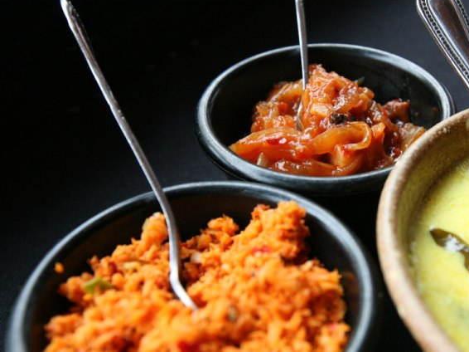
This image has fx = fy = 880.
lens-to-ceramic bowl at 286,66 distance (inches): 15.3
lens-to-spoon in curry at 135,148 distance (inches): 11.3
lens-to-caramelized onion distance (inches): 13.5
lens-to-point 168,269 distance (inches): 11.2
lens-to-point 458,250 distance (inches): 11.1
